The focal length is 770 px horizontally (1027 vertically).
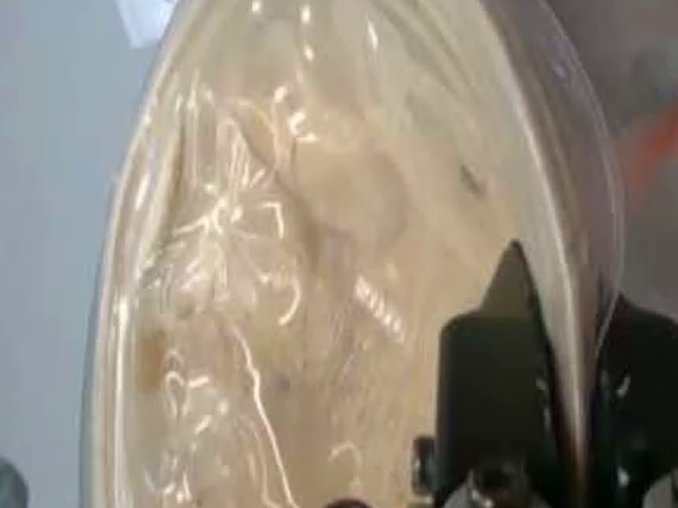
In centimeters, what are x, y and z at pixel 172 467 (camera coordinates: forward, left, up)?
(22.2, 4.5, -4.5)

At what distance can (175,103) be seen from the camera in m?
0.226

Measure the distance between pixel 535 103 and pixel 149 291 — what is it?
5.59 inches

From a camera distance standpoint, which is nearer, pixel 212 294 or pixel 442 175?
pixel 442 175

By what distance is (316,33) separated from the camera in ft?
0.612

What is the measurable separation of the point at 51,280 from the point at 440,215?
3.355 meters

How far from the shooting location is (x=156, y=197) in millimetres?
234

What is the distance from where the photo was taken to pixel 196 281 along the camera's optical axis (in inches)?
8.92

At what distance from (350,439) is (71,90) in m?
3.526

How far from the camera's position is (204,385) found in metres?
0.222

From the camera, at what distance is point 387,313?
0.620ft

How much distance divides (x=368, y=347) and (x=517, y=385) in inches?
3.41

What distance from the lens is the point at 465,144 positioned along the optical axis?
0.514ft

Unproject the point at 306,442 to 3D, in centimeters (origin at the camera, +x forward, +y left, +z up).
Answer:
(20.2, 0.8, -3.7)

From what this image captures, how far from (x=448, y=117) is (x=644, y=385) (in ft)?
0.220

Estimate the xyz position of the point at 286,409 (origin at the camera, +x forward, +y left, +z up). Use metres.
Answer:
(0.206, 0.013, -0.031)

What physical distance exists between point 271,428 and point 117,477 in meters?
0.052

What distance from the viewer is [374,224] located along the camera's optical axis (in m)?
0.189

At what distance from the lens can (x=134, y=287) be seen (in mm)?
238
